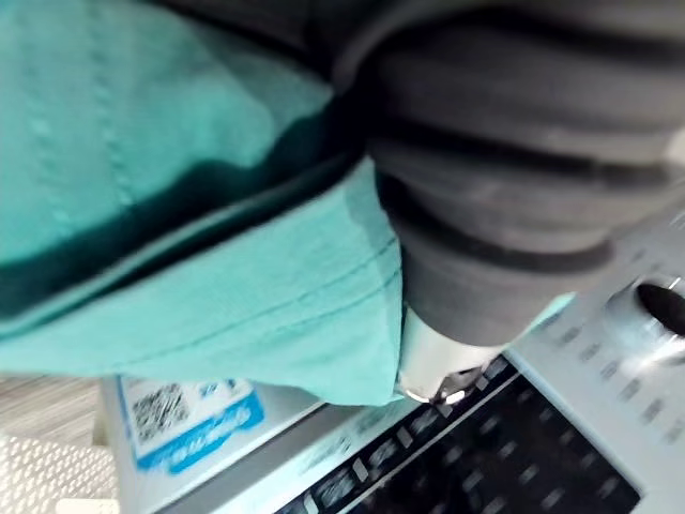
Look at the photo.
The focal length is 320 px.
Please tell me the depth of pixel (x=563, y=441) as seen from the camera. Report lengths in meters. approx. 0.14 m
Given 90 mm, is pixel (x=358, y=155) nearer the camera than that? yes
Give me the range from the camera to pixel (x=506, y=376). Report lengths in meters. approx. 0.16 m
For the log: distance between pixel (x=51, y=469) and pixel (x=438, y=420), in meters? approx. 0.40 m
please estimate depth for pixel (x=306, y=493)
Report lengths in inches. approx. 5 in
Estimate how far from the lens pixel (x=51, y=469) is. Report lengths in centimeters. approx. 32 cm
